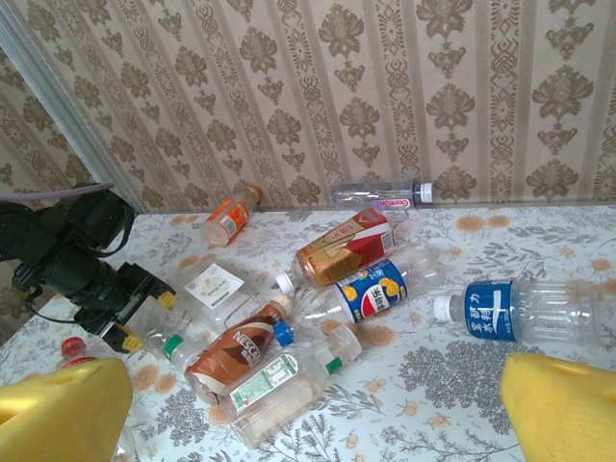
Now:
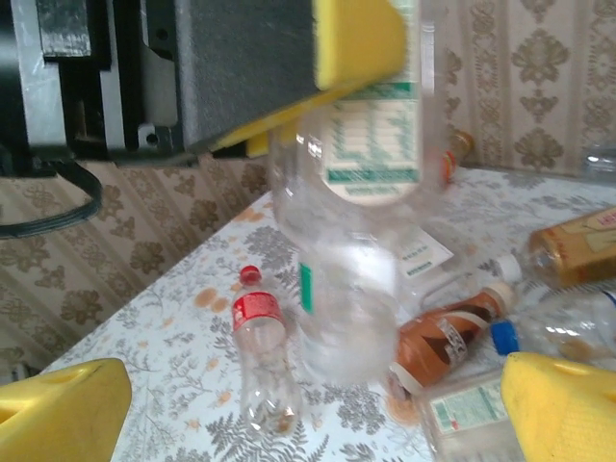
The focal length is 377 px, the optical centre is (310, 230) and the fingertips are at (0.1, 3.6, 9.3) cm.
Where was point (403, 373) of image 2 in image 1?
[210, 381]
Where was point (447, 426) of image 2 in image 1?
[241, 406]
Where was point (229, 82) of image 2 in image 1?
out of view
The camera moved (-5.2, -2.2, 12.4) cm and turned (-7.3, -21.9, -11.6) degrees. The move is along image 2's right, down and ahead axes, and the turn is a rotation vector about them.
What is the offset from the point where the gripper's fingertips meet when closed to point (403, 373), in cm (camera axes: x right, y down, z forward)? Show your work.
In image 1: (210, 381)
Lens distortion: small
Without the rotation = (210, 381) rotated by (7.3, 21.9, 11.6) degrees = (335, 316)
Disparity in x = 335 - 403 = -68 px
Pixels from centre = 335 - 310 = 25 px
Depth = (focal length * move right - pixels from centre * move ahead) / disparity = (377 * (-5.2) - 25 * 12.4) / (-68) = (-1960.4 - 310) / (-68) = -2270.4 / (-68) = 33.4 cm
Right of the camera = (x - centre x) * depth / focal length = (403 - 310) * 33.4 / 377 = 8.2 cm
Down from the camera = (y - centre y) * depth / focal length = (373 - 230) * 33.4 / 377 = 12.7 cm
Offset = (right, down, depth) - fingertips = (8.2, 12.7, 33.4) - (0.1, 3.6, 9.3) = (8.1, 9.1, 24.1) cm
Would the fingertips close on that exact spot? no
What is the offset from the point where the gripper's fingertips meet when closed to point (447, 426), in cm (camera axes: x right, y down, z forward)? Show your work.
In image 1: (241, 406)
Lens distortion: small
Without the rotation = (241, 406) rotated by (7.3, 21.9, 11.6) degrees = (358, 347)
Disparity in x = 358 - 447 = -89 px
Pixels from centre = 358 - 310 = 48 px
Depth = (focal length * move right - pixels from centre * move ahead) / disparity = (377 * (-5.2) - 48 * 12.4) / (-89) = (-1960.4 - 595.2) / (-89) = -2555.6 / (-89) = 28.7 cm
Right of the camera ≈ 10.5 cm
Down from the camera ≈ 15.1 cm
Offset = (right, down, depth) - fingertips = (10.5, 15.1, 28.7) - (0.1, 3.6, 9.3) = (10.4, 11.5, 19.4) cm
Would the fingertips close on that exact spot? no
